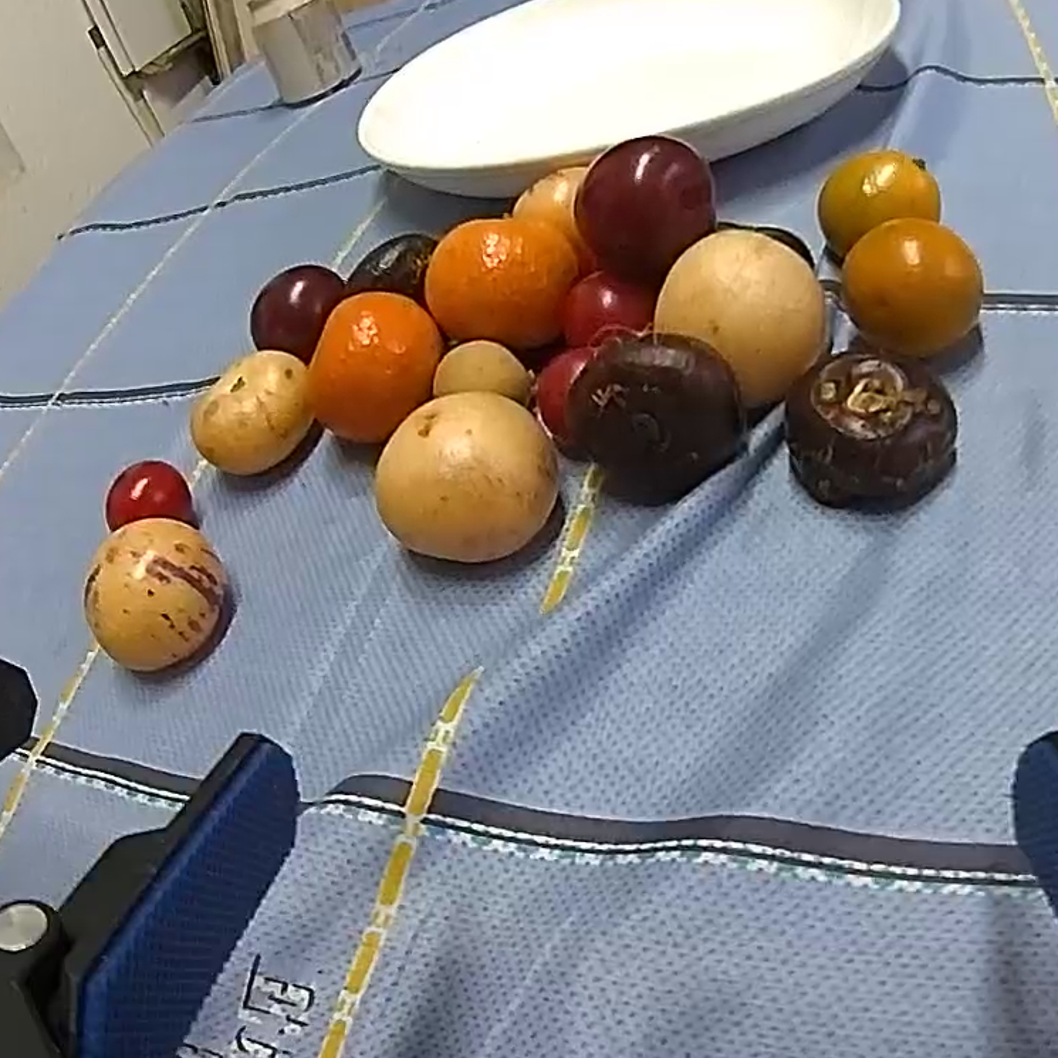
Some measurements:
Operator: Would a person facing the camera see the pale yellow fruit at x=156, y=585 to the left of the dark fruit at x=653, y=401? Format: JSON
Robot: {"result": "no"}
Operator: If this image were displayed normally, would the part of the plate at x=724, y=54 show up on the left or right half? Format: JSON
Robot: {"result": "right"}
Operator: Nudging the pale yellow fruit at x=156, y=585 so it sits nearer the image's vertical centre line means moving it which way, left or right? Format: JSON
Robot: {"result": "right"}
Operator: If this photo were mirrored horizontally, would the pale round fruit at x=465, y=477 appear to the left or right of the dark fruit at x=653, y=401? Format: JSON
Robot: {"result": "right"}
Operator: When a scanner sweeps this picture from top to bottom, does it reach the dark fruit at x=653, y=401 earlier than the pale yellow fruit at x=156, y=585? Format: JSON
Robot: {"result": "yes"}
